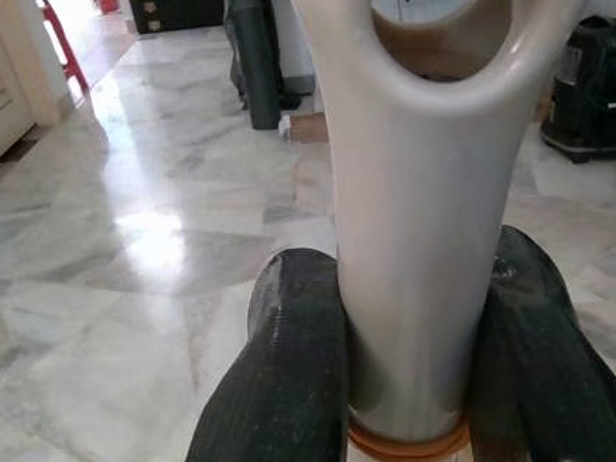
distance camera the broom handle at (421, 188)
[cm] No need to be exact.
6 centimeters
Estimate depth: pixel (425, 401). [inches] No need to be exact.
3 inches
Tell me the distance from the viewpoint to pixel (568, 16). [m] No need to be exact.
0.06 meters
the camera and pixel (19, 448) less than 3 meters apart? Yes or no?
yes
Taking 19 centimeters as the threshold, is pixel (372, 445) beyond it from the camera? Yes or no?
no
